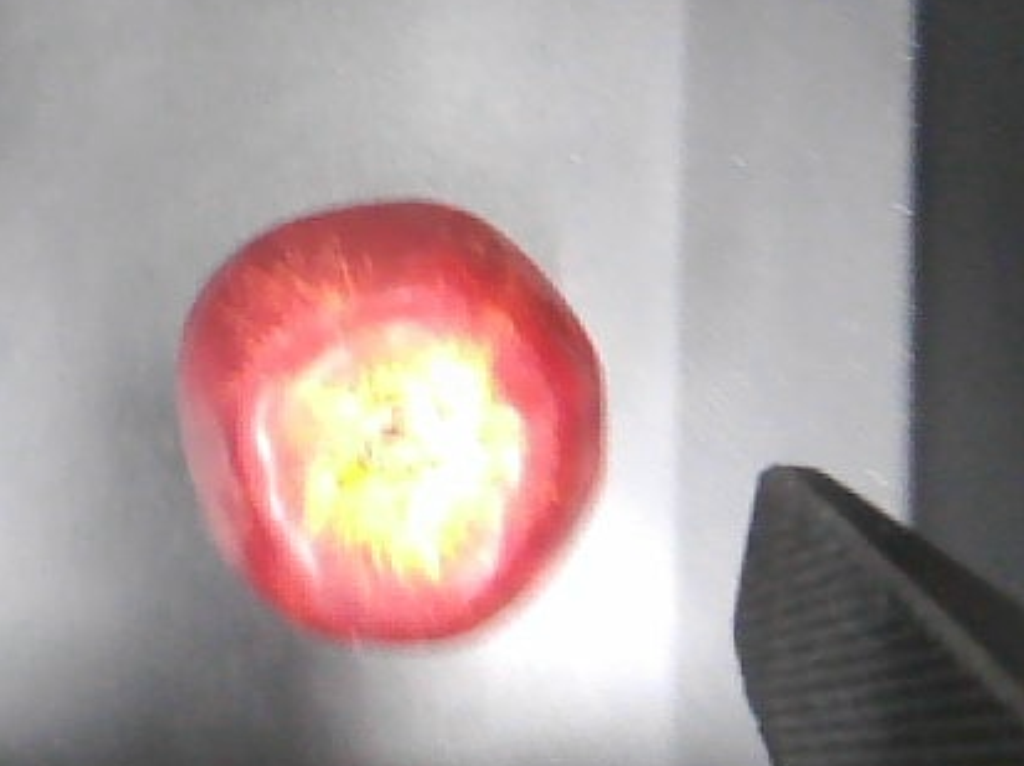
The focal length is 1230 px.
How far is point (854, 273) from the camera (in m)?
0.252
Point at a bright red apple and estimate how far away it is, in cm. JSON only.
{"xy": [392, 407], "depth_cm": 18.1}
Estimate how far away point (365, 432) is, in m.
0.180
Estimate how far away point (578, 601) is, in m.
0.253
